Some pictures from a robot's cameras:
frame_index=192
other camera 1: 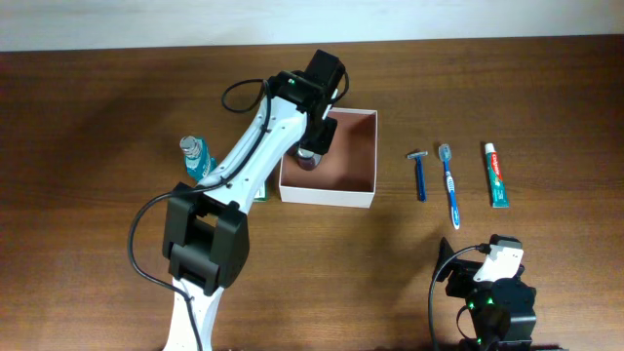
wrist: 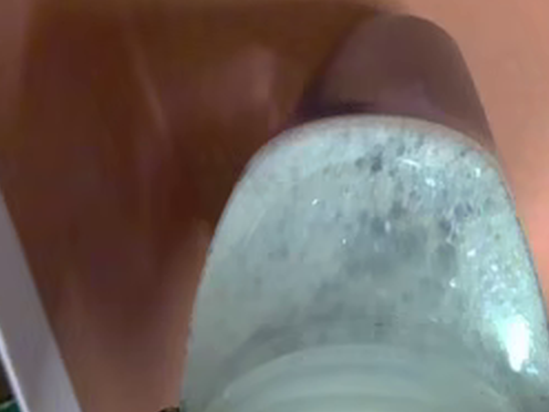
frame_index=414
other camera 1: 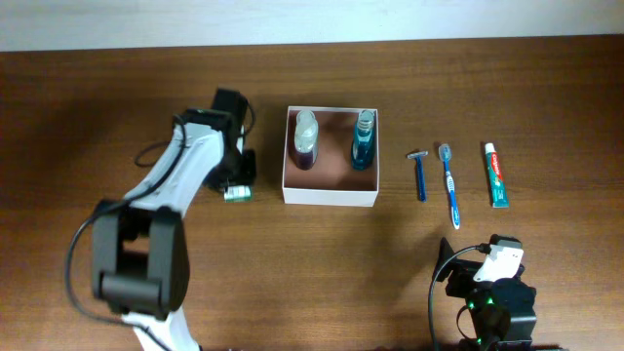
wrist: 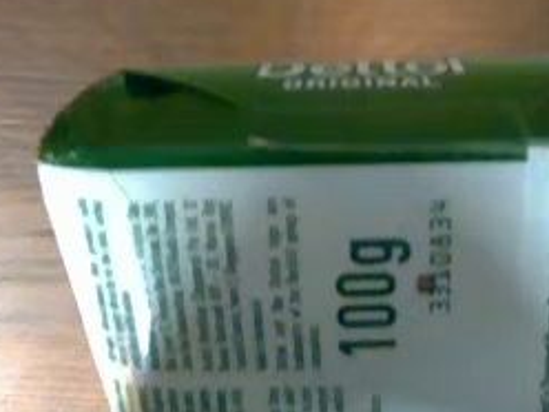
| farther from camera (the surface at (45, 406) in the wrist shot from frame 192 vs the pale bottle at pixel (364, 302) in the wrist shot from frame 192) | surface at (45, 406) in the wrist shot from frame 192 |
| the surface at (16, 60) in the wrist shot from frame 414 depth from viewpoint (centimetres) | 14.6 |
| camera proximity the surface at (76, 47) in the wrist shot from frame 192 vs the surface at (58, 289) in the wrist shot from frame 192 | surface at (58, 289) in the wrist shot from frame 192 |
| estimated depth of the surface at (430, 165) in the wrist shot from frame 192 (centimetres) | 8.6 |
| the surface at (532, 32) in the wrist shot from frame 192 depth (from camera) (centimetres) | 17.6 |
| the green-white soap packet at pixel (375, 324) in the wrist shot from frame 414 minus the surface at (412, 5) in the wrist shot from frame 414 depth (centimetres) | -6.8 |
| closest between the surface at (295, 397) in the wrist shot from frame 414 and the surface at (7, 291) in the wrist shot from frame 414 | surface at (295, 397) in the wrist shot from frame 414 |
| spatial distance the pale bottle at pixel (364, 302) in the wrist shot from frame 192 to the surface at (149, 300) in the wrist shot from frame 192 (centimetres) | 9.9 |
